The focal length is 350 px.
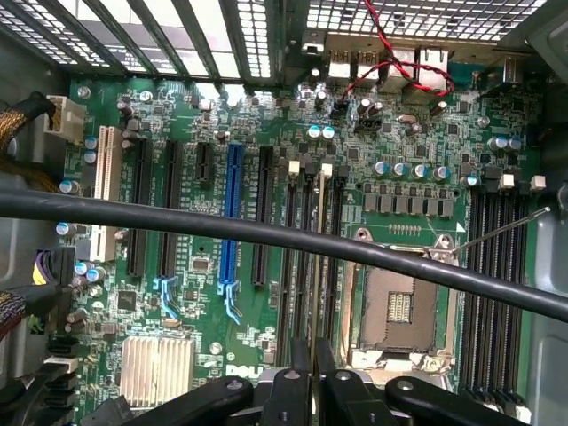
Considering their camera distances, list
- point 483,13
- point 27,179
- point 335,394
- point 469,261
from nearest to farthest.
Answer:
point 335,394, point 483,13, point 27,179, point 469,261

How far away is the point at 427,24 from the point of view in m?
0.19

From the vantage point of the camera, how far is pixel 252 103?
0.24m

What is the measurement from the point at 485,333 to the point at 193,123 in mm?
243

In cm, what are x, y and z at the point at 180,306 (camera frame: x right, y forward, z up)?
(-6.9, 23.5, -6.0)

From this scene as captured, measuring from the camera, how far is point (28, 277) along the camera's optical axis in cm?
21.5

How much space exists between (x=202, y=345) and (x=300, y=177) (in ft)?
0.43

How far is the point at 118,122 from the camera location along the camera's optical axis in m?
0.23

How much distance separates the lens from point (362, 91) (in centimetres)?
23.7

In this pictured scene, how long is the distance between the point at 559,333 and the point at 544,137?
126 mm

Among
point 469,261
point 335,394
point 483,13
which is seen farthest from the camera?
point 469,261

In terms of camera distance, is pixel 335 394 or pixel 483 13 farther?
pixel 483 13

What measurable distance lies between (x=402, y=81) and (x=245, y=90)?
0.335 feet

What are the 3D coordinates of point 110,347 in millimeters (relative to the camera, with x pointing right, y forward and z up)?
(-116, 233, -88)

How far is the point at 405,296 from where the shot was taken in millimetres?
236

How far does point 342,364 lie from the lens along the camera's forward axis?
0.23 meters

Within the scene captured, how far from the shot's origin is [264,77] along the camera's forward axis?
22.4cm

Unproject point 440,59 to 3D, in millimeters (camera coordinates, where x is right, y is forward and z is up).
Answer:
(94, 207, 94)

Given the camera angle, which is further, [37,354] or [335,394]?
[37,354]

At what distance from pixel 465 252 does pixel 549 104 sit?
11.5 centimetres

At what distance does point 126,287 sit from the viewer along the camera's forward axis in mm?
234

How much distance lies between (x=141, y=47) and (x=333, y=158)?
0.439 feet

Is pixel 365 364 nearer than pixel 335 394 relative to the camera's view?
No
